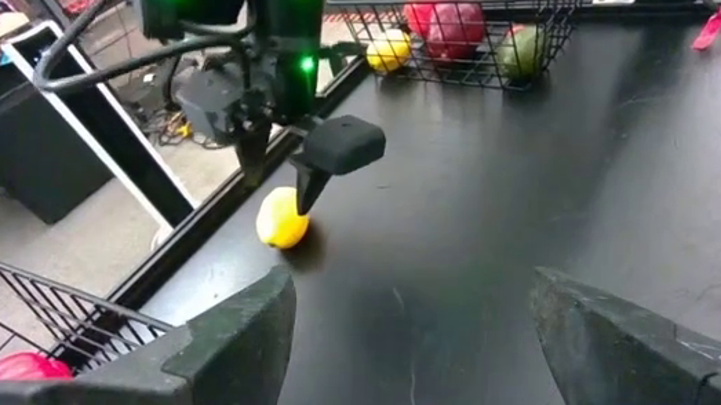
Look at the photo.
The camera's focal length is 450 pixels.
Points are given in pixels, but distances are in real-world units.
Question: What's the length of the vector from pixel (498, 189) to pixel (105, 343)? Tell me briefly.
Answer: Close to 41.1 cm.

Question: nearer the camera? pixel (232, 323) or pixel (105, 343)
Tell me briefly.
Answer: That's pixel (232, 323).

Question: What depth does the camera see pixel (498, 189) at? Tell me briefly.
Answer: I'd say 42.2 cm.

